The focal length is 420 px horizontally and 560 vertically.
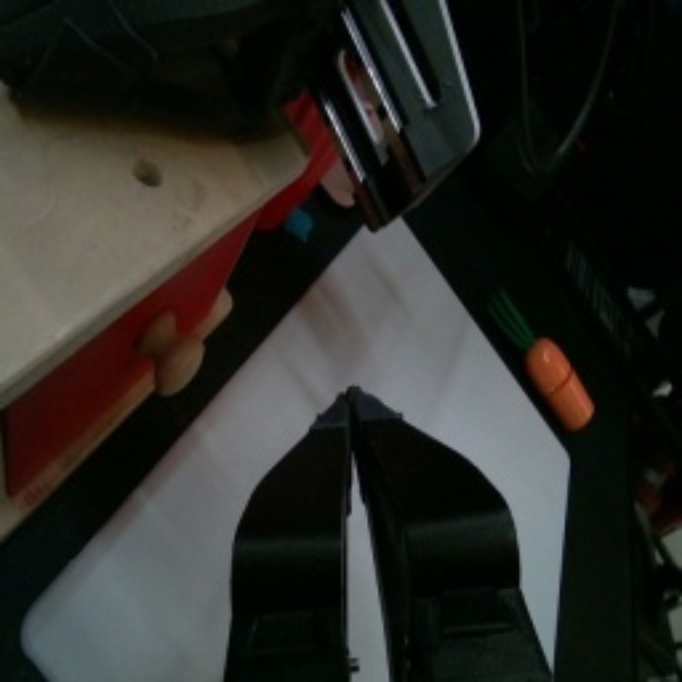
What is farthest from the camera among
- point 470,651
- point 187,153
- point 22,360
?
point 187,153

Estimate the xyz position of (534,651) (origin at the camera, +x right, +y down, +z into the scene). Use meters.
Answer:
(0.030, 0.036, 0.066)

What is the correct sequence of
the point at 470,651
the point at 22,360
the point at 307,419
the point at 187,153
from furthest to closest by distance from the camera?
1. the point at 307,419
2. the point at 187,153
3. the point at 22,360
4. the point at 470,651

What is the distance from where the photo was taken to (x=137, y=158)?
0.135 meters

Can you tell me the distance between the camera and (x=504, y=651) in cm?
6.6

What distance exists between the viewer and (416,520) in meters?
0.074

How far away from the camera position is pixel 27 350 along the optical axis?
0.099 metres

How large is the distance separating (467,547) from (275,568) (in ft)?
0.109

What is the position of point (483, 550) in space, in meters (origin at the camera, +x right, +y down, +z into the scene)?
(0.024, 0.026, 0.072)

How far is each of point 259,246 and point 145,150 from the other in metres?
0.156

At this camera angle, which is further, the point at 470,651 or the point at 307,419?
the point at 307,419

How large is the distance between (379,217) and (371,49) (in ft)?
0.155

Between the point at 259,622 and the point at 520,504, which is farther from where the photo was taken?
the point at 520,504

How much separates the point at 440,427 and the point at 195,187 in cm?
23.5

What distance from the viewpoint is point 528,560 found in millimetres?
316

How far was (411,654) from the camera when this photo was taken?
8.1cm

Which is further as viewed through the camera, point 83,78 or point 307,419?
point 307,419

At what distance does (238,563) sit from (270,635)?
1.0 centimetres

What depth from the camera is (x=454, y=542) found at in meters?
0.072

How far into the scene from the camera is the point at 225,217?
0.485 ft

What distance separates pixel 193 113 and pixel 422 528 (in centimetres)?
13.2

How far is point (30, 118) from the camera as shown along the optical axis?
4.65 inches

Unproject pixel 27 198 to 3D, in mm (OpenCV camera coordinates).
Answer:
(-85, -30, 111)
